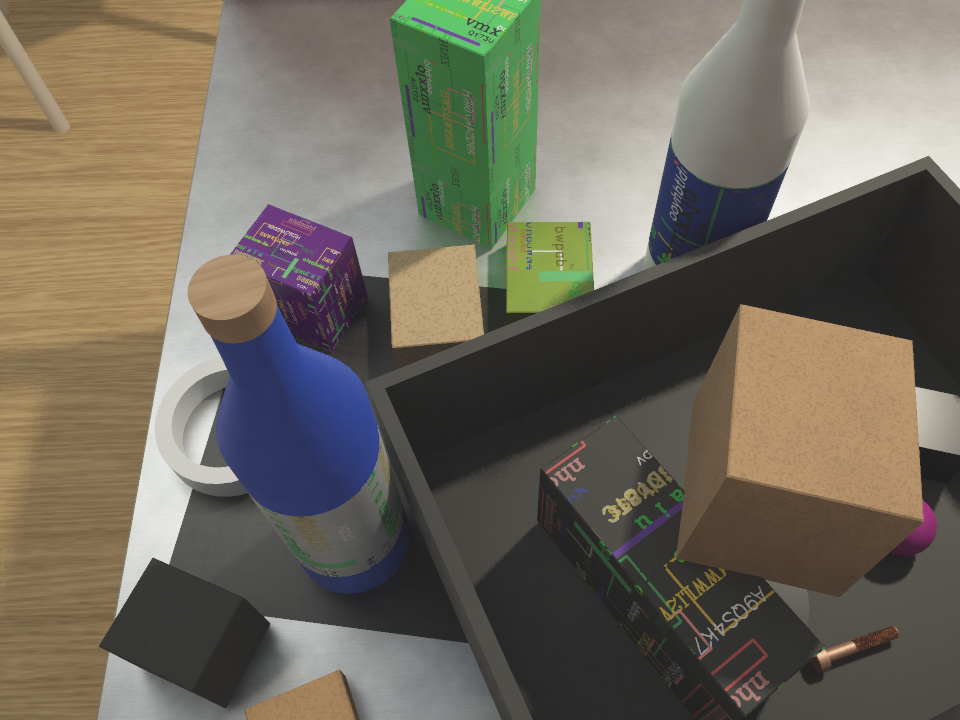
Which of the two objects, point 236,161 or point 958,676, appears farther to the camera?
point 236,161

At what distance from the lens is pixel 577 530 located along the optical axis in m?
0.519

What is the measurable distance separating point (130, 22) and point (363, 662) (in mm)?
1620

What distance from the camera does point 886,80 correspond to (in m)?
0.789

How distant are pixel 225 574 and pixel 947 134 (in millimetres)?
678

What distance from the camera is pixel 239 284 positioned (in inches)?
13.28

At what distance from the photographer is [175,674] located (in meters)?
0.495

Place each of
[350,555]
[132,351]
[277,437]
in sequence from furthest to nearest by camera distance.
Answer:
[132,351]
[350,555]
[277,437]

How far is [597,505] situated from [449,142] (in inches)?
11.15

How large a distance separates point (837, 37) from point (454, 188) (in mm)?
412

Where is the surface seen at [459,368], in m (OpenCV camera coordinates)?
(-0.012, 0.005, 0.537)

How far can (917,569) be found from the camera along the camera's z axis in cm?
57.2

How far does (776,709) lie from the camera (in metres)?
0.534

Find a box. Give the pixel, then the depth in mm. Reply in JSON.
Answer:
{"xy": [187, 632], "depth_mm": 506}

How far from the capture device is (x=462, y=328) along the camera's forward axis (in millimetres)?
636

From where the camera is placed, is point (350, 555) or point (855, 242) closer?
point (350, 555)

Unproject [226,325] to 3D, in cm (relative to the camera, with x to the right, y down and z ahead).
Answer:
(-9.5, -1.3, 33.3)

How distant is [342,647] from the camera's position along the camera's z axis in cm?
56.5
